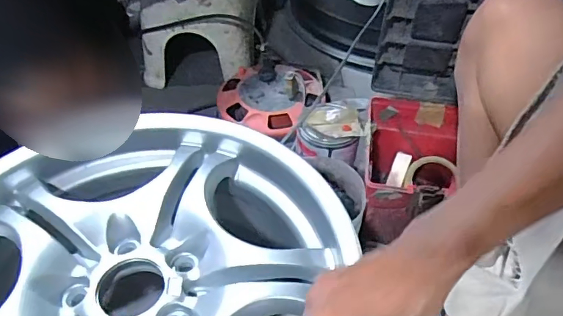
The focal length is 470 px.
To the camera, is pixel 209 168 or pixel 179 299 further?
pixel 209 168

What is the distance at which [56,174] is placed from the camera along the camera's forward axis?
0.587 metres

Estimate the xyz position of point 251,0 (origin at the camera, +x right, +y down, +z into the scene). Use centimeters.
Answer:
(-5.7, -29.9, 89.9)

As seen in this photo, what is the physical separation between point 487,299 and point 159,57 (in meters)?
0.743

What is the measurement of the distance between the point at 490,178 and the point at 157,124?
411 mm

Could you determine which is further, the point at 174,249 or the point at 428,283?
the point at 174,249

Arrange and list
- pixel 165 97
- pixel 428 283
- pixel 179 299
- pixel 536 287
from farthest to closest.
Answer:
pixel 165 97
pixel 179 299
pixel 536 287
pixel 428 283

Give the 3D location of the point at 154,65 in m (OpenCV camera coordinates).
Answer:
(-0.256, -0.187, 0.958)

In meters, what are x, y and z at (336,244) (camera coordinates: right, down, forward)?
(0.058, 0.093, 0.507)

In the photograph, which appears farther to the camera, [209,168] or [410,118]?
[410,118]

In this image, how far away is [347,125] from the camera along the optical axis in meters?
0.749

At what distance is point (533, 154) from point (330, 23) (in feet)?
2.563

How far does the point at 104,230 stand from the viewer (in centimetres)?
51.7

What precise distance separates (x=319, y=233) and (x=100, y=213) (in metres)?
0.243

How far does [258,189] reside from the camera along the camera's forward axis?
1.971 ft

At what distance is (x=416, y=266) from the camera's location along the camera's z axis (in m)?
0.327

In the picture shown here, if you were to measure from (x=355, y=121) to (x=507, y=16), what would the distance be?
33.5 centimetres

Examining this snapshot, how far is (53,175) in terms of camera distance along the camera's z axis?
0.585 meters

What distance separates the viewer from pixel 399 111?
0.773 m

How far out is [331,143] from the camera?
0.734m

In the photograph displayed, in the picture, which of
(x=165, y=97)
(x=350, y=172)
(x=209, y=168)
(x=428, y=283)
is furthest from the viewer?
(x=165, y=97)

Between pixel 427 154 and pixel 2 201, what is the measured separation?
0.638 meters

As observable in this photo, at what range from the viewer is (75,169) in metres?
0.598
